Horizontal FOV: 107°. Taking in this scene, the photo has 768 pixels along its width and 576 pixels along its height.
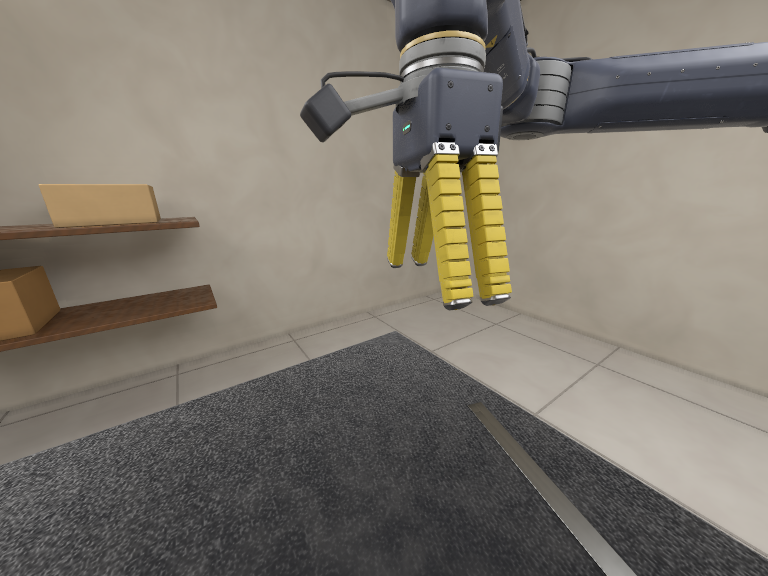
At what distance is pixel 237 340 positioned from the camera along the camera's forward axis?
2.244 metres

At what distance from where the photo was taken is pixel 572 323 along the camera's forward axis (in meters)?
2.418

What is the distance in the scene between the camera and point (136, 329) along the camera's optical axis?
73.27 inches

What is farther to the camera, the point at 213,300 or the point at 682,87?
the point at 213,300

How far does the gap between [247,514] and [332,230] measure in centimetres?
226.4

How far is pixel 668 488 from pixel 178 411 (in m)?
1.749

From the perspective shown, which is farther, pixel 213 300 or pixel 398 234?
pixel 213 300

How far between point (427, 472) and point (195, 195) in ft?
7.007

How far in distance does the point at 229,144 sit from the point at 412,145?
216.0 cm

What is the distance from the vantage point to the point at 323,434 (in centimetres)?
48.1

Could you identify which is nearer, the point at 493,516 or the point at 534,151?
the point at 493,516

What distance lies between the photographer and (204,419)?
51.8 cm

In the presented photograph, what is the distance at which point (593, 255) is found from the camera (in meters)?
2.196

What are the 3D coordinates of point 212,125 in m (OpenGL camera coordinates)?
(-1.103, 1.045, -1.820)

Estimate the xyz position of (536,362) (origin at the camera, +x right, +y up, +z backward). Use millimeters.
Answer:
(1076, -526, -1998)

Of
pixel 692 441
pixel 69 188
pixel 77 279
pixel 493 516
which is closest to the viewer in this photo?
pixel 493 516

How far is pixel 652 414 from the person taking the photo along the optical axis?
59.79 inches

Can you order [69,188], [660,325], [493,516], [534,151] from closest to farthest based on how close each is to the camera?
[493,516] < [69,188] < [660,325] < [534,151]

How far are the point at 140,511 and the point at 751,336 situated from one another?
274.0 cm

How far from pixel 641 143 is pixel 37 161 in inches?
137.86

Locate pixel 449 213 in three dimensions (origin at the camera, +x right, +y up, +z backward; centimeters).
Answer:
(4.3, 4.9, -18.8)

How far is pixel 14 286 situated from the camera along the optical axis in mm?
1189

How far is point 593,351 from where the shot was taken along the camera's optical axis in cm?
212.2
